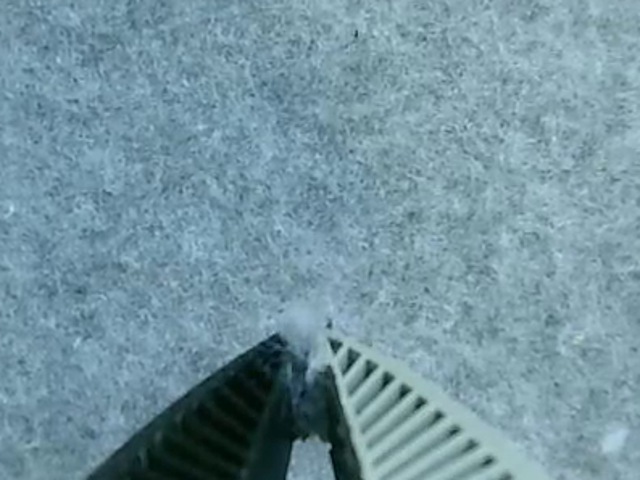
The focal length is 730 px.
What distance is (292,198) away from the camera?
17.1 centimetres

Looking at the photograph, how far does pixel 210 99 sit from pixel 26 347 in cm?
7.2

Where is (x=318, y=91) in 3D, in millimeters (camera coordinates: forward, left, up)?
(173, 0, 35)

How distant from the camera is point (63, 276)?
6.84 inches

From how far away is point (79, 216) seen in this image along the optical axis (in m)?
0.17

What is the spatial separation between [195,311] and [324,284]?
0.03 m

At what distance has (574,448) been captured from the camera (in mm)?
161

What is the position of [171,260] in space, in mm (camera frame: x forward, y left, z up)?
(172, 35, -5)

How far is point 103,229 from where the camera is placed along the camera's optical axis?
0.17m

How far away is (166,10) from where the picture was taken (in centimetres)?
17.8

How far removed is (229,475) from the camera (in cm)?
9.7

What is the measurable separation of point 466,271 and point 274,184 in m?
0.05

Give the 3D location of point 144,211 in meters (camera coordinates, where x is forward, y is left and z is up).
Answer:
(0.174, 0.041, 0.007)

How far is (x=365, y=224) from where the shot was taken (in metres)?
0.17

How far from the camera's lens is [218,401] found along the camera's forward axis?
112 mm

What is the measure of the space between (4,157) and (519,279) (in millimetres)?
125

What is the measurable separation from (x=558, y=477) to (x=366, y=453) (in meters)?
0.08
